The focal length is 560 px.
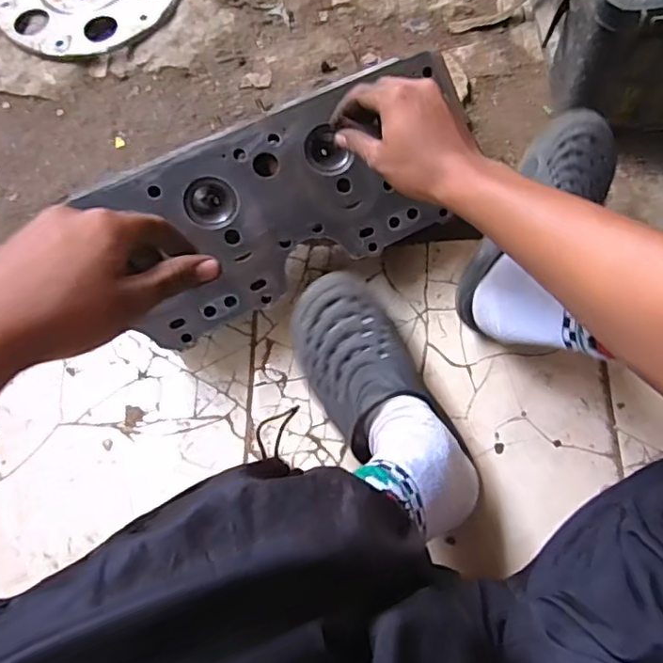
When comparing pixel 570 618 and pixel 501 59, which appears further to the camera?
pixel 501 59

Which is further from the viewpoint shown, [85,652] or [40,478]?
[40,478]

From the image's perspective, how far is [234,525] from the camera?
298 millimetres

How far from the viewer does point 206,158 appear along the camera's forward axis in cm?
56.4

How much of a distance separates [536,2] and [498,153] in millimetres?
247

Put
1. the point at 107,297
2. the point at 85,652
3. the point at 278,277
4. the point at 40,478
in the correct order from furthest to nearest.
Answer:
1. the point at 40,478
2. the point at 278,277
3. the point at 107,297
4. the point at 85,652

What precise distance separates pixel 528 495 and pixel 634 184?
1.343 feet

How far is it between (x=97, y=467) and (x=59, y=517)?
2.28 inches

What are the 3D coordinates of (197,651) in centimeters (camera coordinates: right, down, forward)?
(-4.5, 11.6, 23.0)

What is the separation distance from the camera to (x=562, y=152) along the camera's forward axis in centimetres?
54.5

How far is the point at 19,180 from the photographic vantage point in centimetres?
78.9

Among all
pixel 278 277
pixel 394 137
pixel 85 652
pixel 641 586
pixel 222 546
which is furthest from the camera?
pixel 278 277

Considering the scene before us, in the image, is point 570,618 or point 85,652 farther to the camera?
point 570,618

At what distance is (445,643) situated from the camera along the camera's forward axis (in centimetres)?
28.5

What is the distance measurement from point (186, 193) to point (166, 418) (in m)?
0.257

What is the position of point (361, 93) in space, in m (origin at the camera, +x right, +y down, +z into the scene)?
(0.028, -0.202, 0.459)

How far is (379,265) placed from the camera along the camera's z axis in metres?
0.687

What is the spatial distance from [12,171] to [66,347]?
59.0 centimetres

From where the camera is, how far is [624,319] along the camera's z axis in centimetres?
30.9

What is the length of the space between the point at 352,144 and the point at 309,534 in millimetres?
320

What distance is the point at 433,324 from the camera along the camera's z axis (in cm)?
65.3

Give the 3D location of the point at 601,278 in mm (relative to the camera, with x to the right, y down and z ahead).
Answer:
(165, -32, 314)

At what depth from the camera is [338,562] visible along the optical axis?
0.290 meters
